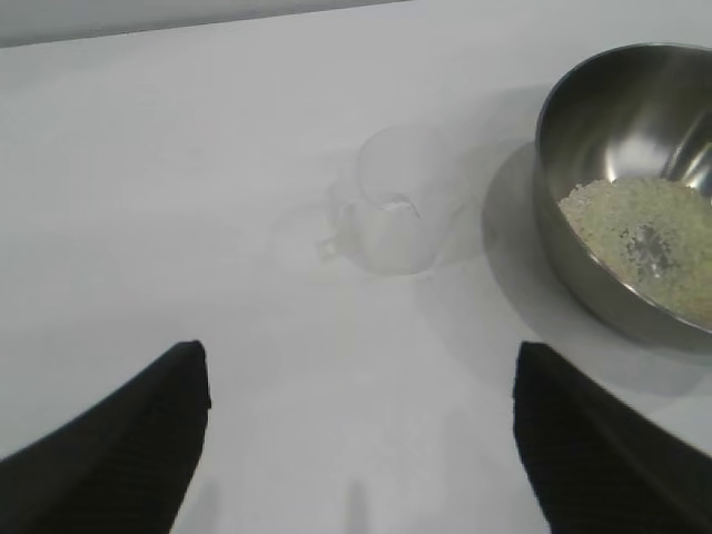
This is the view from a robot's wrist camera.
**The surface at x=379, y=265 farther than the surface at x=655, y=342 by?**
5.5 centimetres

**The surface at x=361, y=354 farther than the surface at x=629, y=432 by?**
26.7 centimetres

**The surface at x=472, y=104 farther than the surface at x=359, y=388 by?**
12.6 centimetres

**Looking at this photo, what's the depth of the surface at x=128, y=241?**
38.2 centimetres

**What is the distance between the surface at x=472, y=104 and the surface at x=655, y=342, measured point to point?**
23.4 centimetres

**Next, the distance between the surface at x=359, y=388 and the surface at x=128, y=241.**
18.1 centimetres

